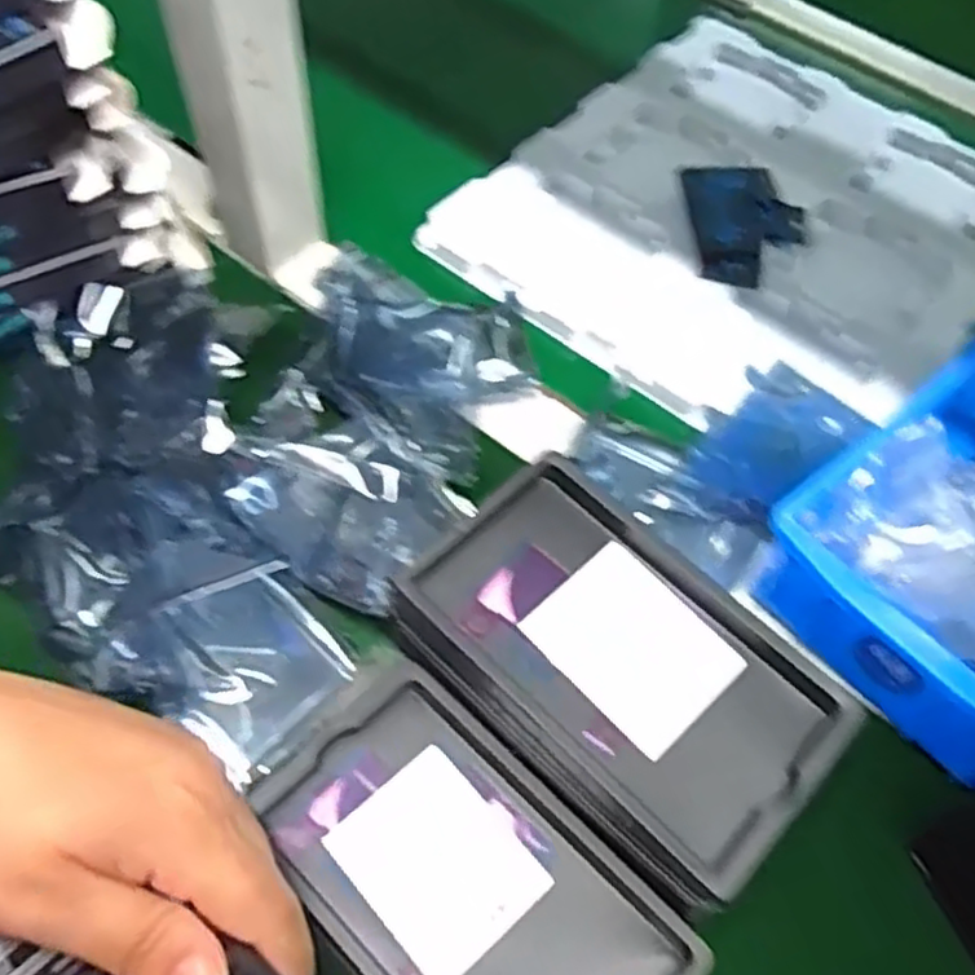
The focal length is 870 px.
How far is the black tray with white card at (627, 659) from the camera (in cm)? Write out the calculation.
Opposite edges: (459, 533), (789, 826)
True size ≈ 16.7 cm
Size in the image = √((789 − 459)² + (826 − 533)²) = 441 px
Depth = focal length × true size / size in the image = 870 × 16.7 / 441 = 32.9 cm
